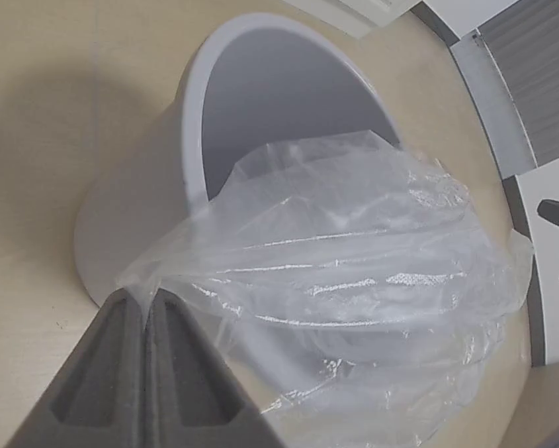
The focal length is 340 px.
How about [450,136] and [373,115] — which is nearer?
[373,115]

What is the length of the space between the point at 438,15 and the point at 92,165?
2208 millimetres

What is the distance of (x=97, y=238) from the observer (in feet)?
0.764

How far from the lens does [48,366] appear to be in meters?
0.267

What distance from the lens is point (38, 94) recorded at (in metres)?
0.281

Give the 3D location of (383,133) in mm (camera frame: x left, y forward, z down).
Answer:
(-87, 286, -69)

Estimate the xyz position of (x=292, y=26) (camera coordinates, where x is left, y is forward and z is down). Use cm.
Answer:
(-1.6, 20.8, -12.6)

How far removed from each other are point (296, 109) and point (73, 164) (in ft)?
0.751

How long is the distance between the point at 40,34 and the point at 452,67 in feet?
7.599

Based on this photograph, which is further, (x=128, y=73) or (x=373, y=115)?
(x=128, y=73)

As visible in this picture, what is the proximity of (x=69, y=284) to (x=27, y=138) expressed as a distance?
15.4 centimetres

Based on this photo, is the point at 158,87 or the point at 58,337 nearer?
the point at 58,337

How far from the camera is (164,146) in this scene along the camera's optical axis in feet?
0.455

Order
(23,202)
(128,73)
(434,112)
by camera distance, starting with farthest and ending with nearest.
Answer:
(434,112) → (128,73) → (23,202)

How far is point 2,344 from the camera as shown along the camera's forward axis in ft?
0.780

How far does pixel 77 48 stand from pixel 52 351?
0.341 metres

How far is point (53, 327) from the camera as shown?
0.276m

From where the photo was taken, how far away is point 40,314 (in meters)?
0.267

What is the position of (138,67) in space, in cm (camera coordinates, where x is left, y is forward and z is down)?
(17.4, 38.5, -20.0)

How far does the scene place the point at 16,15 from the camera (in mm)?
261

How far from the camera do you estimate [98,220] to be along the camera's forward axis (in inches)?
9.10

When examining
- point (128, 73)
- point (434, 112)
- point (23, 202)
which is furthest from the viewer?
point (434, 112)

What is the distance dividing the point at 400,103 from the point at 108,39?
3.065ft
